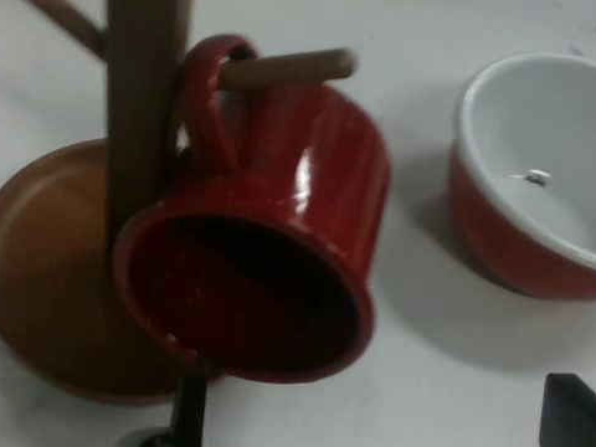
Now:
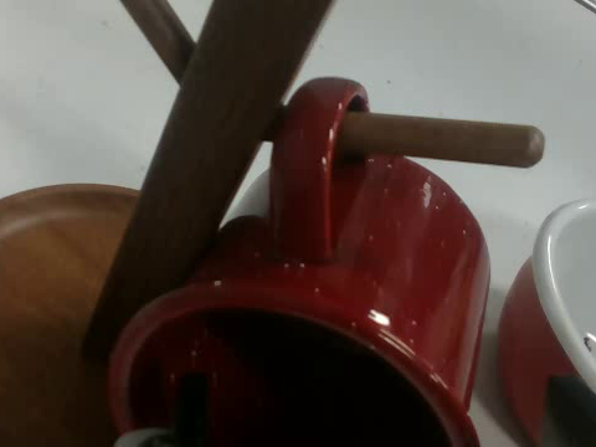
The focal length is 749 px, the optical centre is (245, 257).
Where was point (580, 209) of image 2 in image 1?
[495, 68]
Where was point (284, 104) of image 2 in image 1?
[180, 65]
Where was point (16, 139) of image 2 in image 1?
[25, 116]
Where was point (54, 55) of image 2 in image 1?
[40, 36]
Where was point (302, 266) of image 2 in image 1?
[219, 179]
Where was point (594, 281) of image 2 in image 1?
[530, 125]
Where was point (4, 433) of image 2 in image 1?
[62, 338]
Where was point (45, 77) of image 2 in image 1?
[37, 58]
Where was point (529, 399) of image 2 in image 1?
[471, 235]
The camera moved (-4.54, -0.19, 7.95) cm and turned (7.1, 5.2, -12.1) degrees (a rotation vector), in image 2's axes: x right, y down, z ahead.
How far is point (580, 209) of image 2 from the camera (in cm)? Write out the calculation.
In image 1: (495, 68)
Lens distortion: small
Corrected for the turn = (495, 68) rotated by (-7.1, -5.2, 12.1) degrees = (441, 214)
Disparity in x = 441 - 580 = -139 px
Pixels from centre = 441 - 245 = 196 px
Depth = (focal length * move right - pixels from centre * move ahead) / disparity = (749 * (-4.54) - 196 * 7.95) / (-139) = (-3400.46 - 1558.2) / (-139) = -4958.66 / (-139) = 35.7 cm
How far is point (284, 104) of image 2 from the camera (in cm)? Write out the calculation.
In image 1: (180, 65)
Lens distortion: small
Corrected for the turn = (180, 65) rotated by (-7.1, -5.2, 12.1) degrees = (145, 143)
Disparity in x = 145 - 284 = -139 px
Pixels from centre = 145 - 245 = -100 px
Depth = (focal length * move right - pixels from centre * move ahead) / disparity = (749 * (-4.54) - (-100) * 7.95) / (-139) = (-3400.46 - (-795)) / (-139) = -2605.46 / (-139) = 18.7 cm
